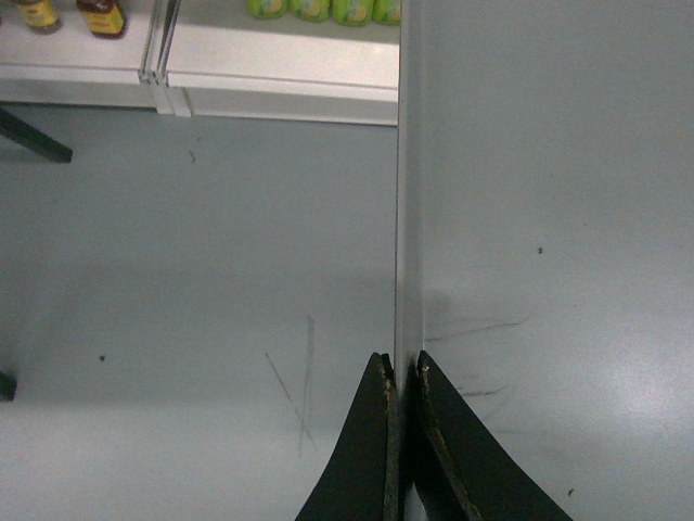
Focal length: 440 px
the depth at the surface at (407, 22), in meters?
roughly 0.120 m
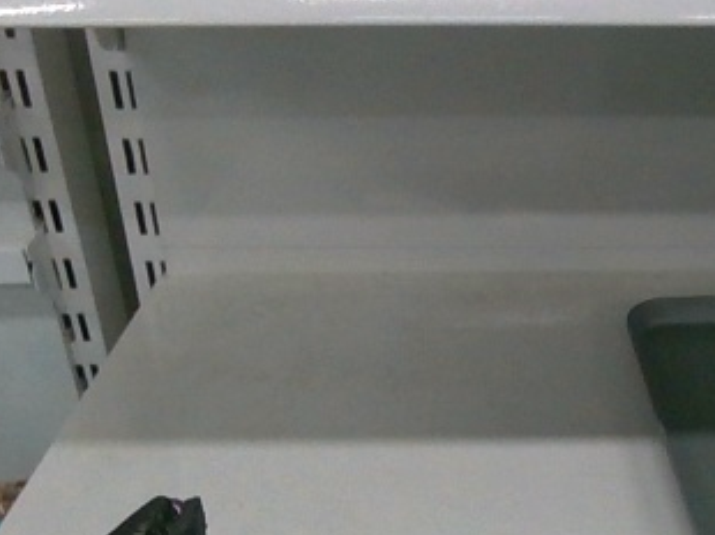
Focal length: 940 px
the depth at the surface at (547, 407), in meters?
roughly 0.535 m
